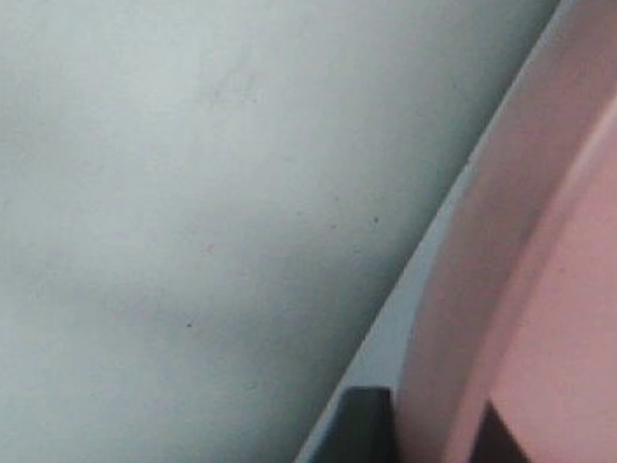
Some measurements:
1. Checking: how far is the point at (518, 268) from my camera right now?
The camera is 3.0 inches from the point at (518, 268).
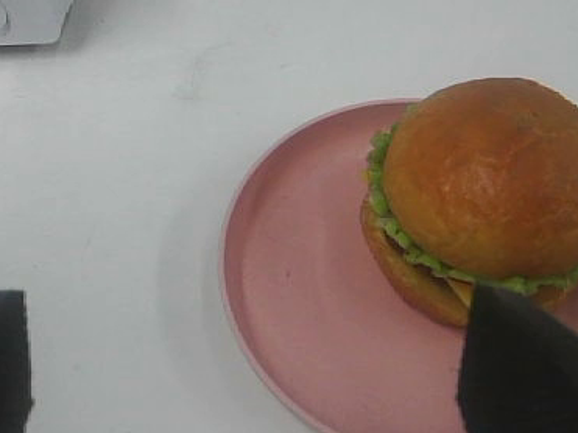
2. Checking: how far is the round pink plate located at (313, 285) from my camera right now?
The camera is 16.3 inches from the round pink plate located at (313, 285).
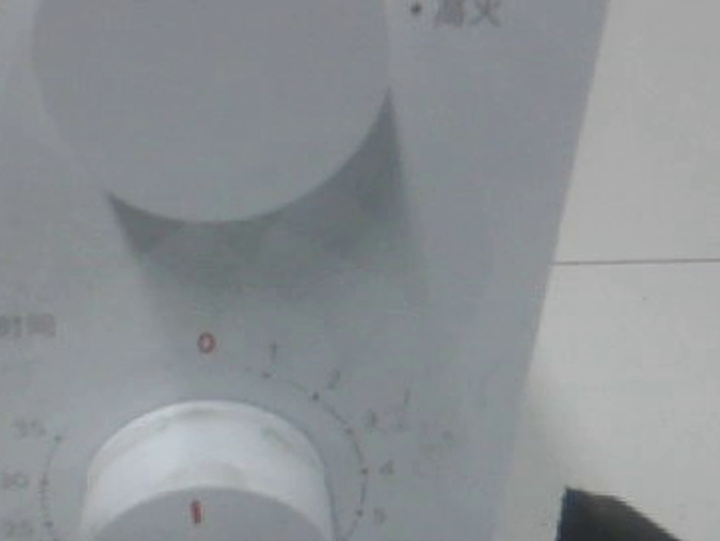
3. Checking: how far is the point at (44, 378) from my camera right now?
The camera is 5.2 inches from the point at (44, 378).
